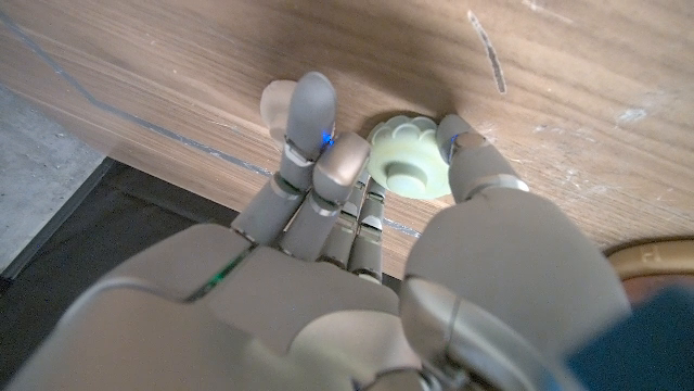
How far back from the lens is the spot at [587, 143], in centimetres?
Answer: It's about 11.4 centimetres away.
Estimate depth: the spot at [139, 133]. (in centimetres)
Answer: Roughly 32.6 centimetres.
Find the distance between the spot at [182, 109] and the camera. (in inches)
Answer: The camera is 8.9 inches from the spot at [182, 109].
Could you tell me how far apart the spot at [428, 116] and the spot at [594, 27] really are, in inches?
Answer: Close to 2.5 inches.
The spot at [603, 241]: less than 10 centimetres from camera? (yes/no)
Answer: no
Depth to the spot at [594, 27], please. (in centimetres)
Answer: Estimated at 8.0 centimetres.
